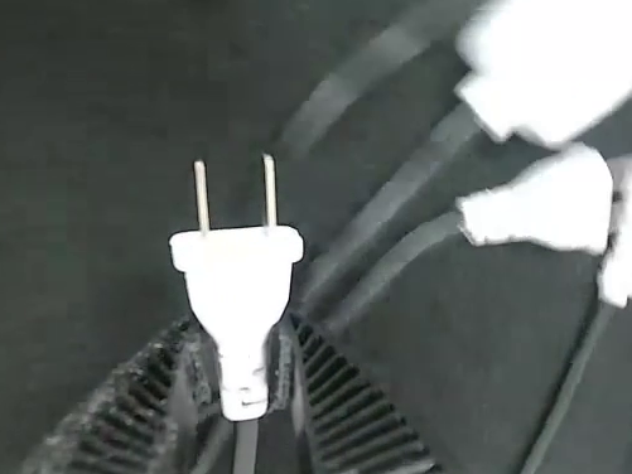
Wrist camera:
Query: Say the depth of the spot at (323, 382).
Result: 10.8 centimetres
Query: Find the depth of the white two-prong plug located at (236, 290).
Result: 11.7 centimetres
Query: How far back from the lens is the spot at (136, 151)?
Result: 13.6 centimetres
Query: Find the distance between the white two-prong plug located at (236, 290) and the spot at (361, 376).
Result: 3.1 centimetres
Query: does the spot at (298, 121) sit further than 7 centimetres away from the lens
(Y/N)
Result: Y
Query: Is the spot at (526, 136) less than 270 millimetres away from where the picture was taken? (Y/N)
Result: Y
